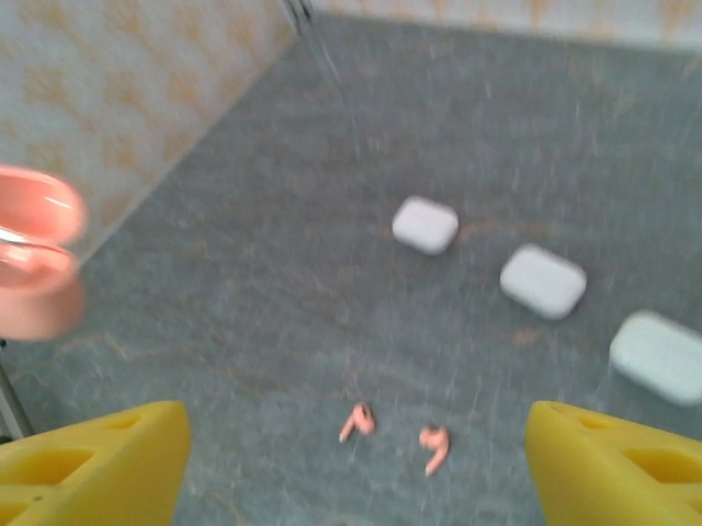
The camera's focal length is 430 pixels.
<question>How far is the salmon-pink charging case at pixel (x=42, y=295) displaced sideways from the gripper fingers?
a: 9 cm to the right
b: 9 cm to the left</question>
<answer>b</answer>
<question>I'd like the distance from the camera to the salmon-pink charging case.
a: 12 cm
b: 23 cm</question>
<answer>a</answer>
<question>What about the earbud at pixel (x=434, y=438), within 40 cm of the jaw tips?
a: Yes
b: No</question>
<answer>a</answer>
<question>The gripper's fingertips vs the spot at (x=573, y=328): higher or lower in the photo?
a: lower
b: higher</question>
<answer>a</answer>
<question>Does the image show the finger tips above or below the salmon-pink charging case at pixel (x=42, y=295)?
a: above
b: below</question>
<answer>b</answer>
